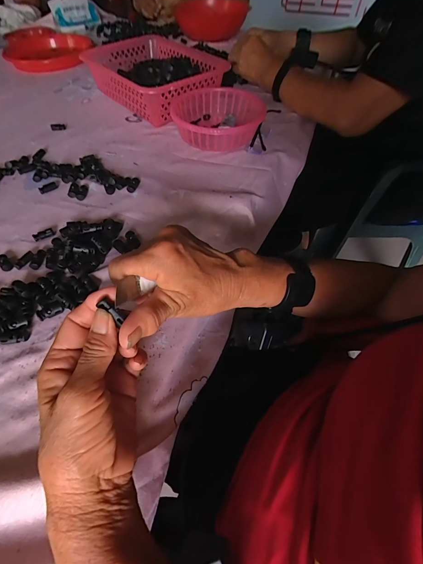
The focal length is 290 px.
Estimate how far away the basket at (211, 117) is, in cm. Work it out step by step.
Opposite edges: (170, 114), (266, 114)
True size ≈ 18.5 cm
Size in the image = 266 - 170 = 96 px
Distance from the camera = focal length * true size / size in the image = 290 * 18.5 / 96 = 55.9 cm
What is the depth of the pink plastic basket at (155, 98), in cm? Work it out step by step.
Opposite edges: (81, 55), (229, 67)
True size ≈ 33.1 cm
Size in the image = sqrt((229 - 81)^2 + (67 - 55)^2) = 148 px
Distance from the camera = focal length * true size / size in the image = 290 * 33.1 / 148 = 64.9 cm
